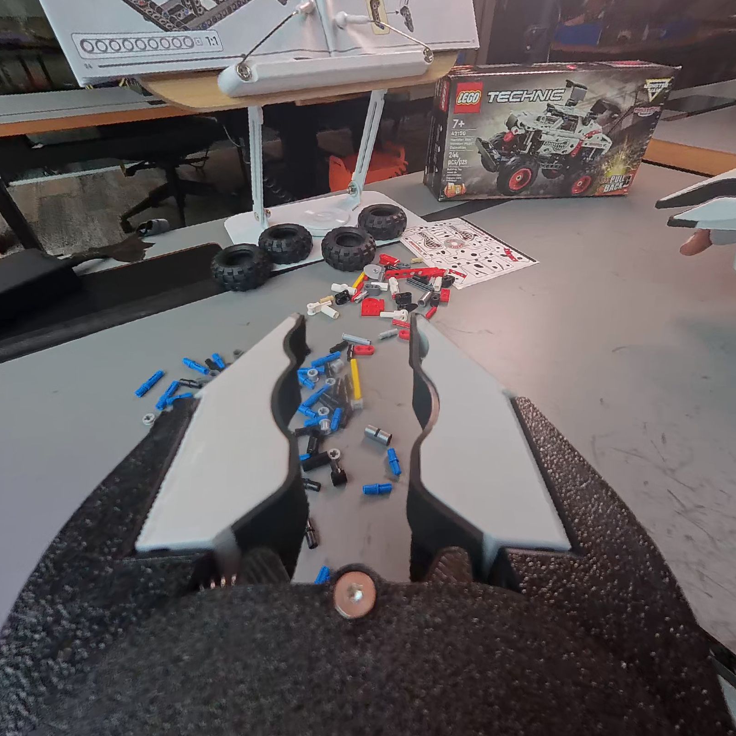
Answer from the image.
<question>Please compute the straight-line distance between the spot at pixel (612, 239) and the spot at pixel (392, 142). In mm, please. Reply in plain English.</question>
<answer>The vector from the spot at pixel (612, 239) to the spot at pixel (392, 142) has a length of 2047 millimeters.</answer>
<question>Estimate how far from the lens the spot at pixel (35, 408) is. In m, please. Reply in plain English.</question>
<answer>In camera coordinates, the spot at pixel (35, 408) has a depth of 0.252 meters.</answer>
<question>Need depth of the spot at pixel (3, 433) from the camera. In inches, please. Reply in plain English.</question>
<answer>The estimated depth of the spot at pixel (3, 433) from the camera is 9.3 inches.</answer>
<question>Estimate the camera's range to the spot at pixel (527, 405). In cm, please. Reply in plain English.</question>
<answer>The estimated depth of the spot at pixel (527, 405) from the camera is 9.3 centimeters.</answer>
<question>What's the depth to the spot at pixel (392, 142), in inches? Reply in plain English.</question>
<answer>The range from the camera to the spot at pixel (392, 142) is 82.6 inches.</answer>
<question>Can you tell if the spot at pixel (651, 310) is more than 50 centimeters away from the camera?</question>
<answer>No.</answer>
